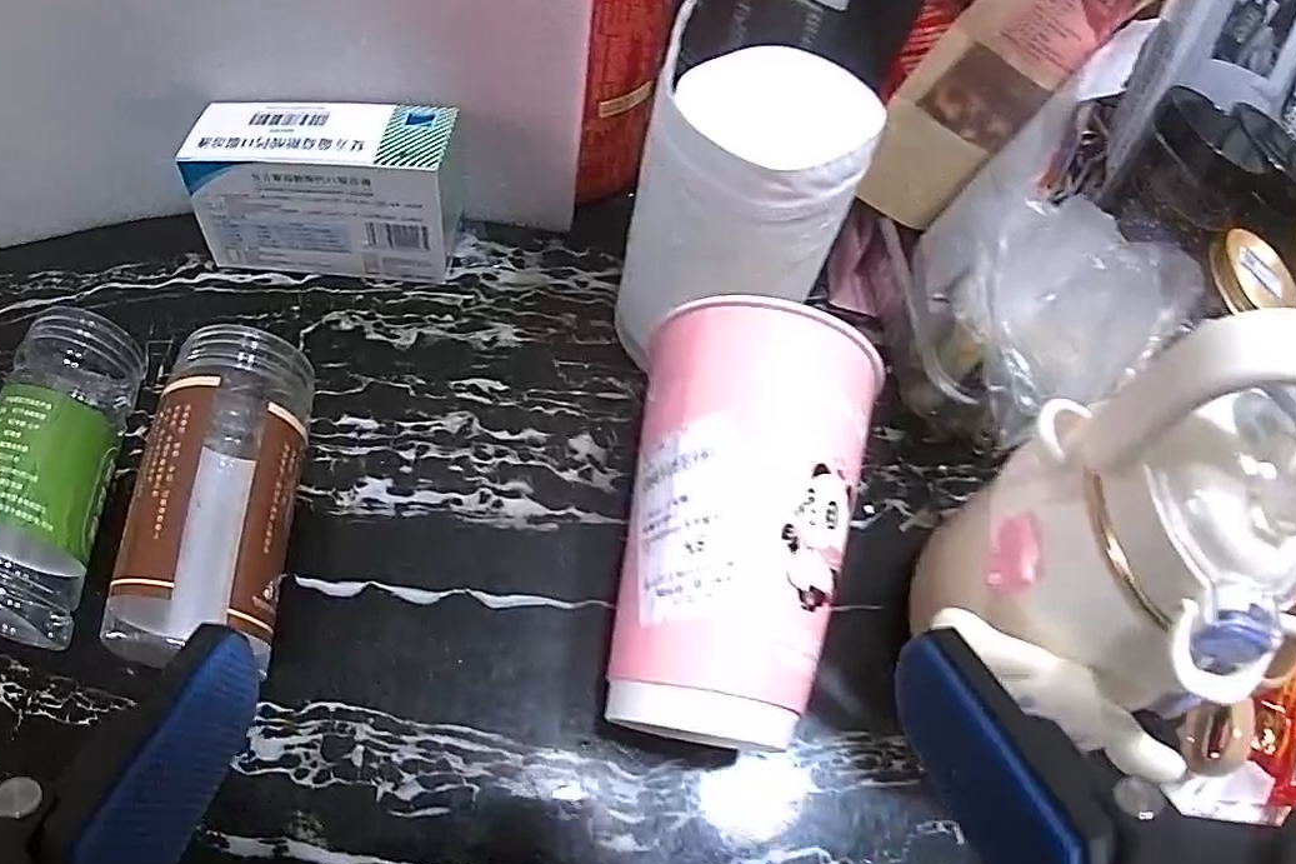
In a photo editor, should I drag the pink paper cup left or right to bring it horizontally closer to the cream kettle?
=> right
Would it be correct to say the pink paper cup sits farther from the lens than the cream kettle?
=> yes
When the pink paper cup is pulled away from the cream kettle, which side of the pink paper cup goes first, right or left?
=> left
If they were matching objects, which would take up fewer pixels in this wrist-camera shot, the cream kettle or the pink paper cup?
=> the pink paper cup
